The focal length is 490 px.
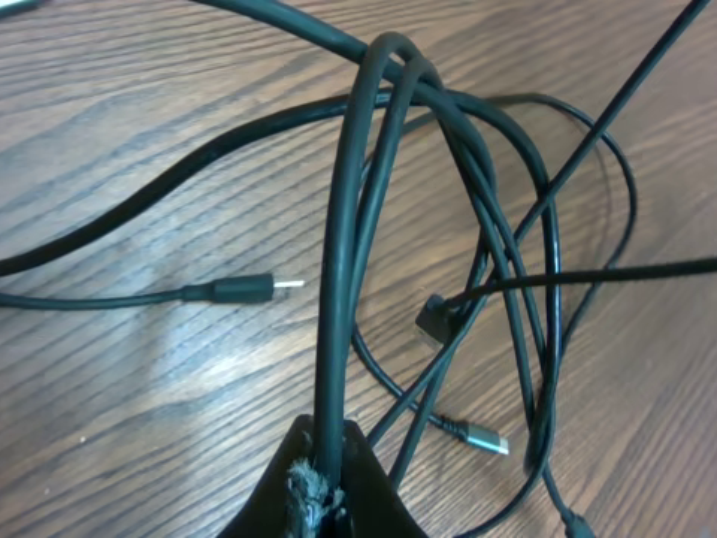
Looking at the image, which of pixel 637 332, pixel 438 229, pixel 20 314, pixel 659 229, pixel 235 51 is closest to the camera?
pixel 20 314

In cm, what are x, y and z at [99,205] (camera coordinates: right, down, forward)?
(-10.4, -2.6, 18.9)

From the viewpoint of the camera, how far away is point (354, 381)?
0.230 metres

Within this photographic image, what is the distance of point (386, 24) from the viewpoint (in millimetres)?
282

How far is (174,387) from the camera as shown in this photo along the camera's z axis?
19.1cm

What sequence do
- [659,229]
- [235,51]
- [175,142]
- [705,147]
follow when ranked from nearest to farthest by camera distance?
[175,142] < [235,51] < [659,229] < [705,147]

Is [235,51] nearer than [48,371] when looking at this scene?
No

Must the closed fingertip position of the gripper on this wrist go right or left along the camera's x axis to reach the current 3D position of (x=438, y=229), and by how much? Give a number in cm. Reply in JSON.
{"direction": "right", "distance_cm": 5.0}

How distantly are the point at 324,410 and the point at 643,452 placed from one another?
324 millimetres

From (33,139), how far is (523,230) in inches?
10.01

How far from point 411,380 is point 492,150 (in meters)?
0.152

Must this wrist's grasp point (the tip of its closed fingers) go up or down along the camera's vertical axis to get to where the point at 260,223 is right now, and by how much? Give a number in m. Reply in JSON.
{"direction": "up", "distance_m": 0.055}

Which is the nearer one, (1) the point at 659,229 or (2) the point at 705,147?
(1) the point at 659,229

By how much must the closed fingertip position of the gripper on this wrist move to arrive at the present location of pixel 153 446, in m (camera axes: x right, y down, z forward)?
(-0.074, 0.035, 0.088)

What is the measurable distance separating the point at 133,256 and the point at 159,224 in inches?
0.67

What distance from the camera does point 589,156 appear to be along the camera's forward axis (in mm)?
351

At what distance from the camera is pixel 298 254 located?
0.747 ft

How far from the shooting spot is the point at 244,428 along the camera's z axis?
0.201 metres

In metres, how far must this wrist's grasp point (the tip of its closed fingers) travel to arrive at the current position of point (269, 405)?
0.121

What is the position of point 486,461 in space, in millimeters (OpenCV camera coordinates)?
(67, 101, 259)

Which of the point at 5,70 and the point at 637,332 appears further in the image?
the point at 637,332

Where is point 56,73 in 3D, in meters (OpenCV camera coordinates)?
(-0.124, -0.080, 0.190)

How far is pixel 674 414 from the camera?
1.122ft

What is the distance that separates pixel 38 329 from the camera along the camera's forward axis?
0.172 m

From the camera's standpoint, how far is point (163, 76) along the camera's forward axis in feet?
0.696

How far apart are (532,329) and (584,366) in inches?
2.23

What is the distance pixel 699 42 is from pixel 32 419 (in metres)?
0.587
